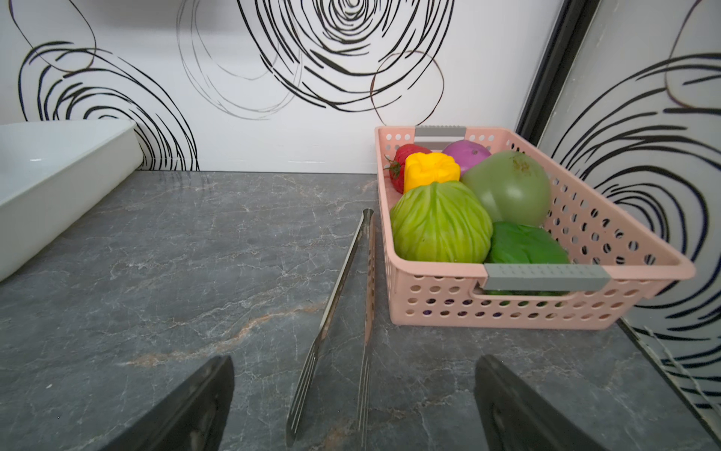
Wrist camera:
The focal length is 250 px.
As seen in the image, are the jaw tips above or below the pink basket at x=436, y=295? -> The jaw tips appear below the pink basket at x=436, y=295 in the image.
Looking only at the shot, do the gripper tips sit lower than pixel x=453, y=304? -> Yes.
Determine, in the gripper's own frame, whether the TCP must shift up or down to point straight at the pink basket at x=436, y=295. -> It's down.
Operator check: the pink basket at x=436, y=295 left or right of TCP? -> Right, I think.
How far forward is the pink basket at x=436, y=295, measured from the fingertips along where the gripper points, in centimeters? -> Around 9.0 centimeters to go.
